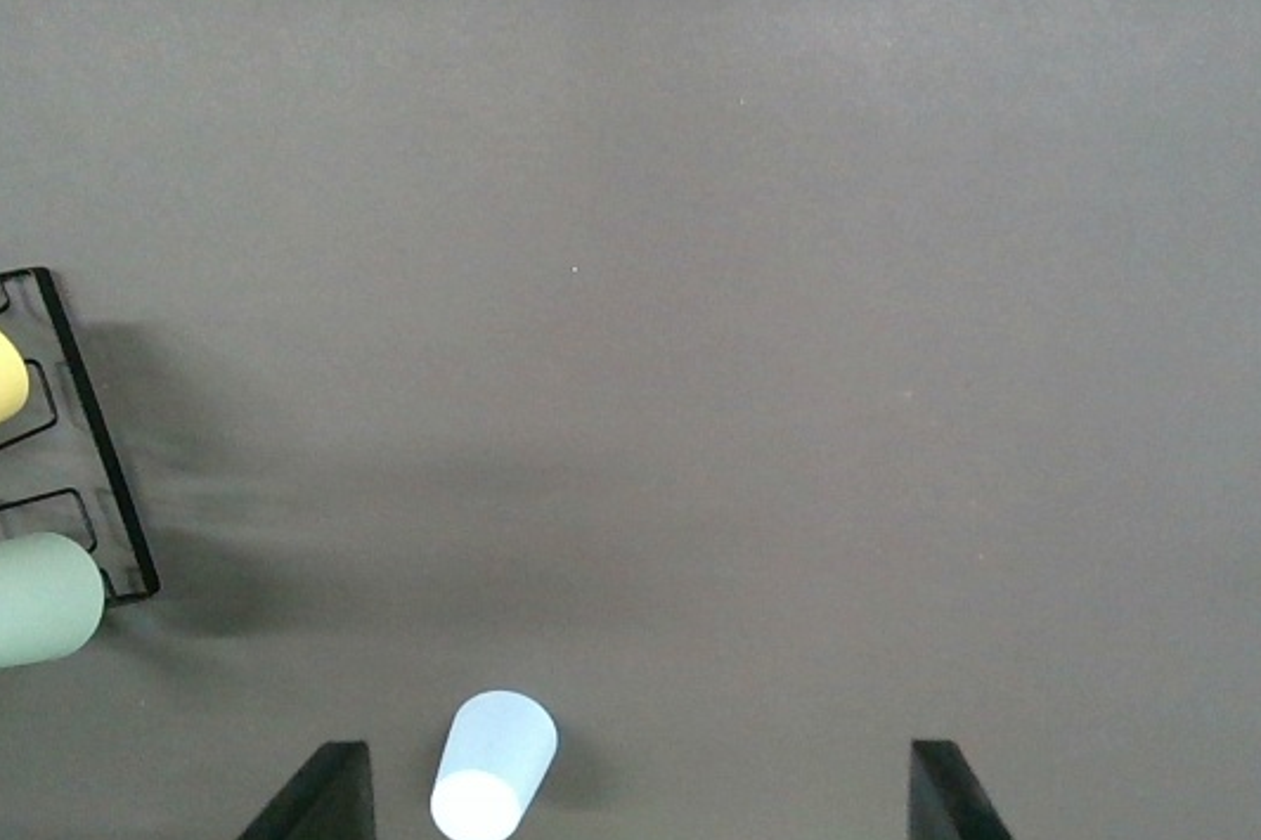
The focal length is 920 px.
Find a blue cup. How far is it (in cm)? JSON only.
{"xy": [495, 765], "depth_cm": 58.1}
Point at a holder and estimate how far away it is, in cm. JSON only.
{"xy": [88, 448], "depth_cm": 60.5}
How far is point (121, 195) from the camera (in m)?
0.56
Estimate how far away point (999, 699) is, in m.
0.64
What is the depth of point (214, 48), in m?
0.53
